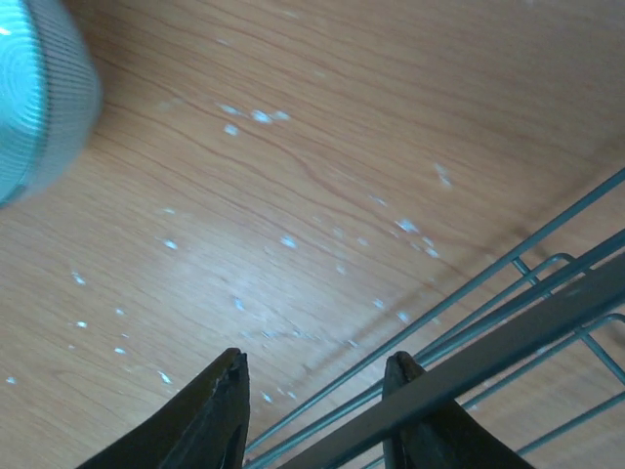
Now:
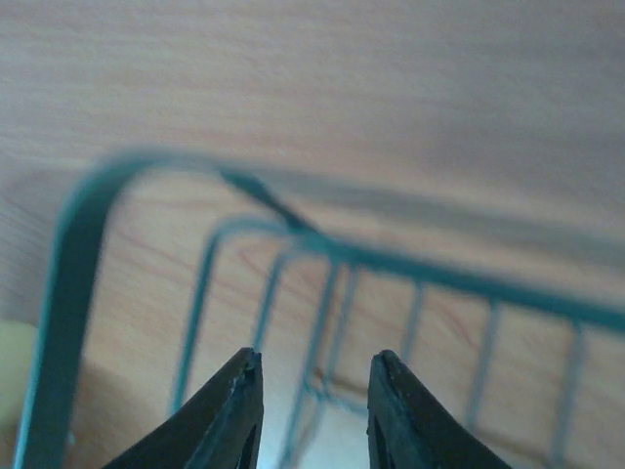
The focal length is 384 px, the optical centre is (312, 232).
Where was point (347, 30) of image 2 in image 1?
out of view
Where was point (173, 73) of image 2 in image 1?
out of view
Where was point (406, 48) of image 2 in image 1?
out of view
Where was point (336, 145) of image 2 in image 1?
out of view
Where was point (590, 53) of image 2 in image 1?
out of view
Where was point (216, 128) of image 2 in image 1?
out of view
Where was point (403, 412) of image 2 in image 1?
on the gripper
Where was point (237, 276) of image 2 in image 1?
out of view
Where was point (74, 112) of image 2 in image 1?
out of view
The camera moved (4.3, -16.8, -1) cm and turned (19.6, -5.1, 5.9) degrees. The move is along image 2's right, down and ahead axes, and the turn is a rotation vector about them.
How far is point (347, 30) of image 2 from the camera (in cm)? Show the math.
Match in image 1: out of view, so can't triangulate
Estimated depth ≈ 18.6 cm
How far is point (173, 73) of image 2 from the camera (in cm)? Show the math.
Match in image 1: out of view, so can't triangulate
Estimated depth ≈ 22.3 cm
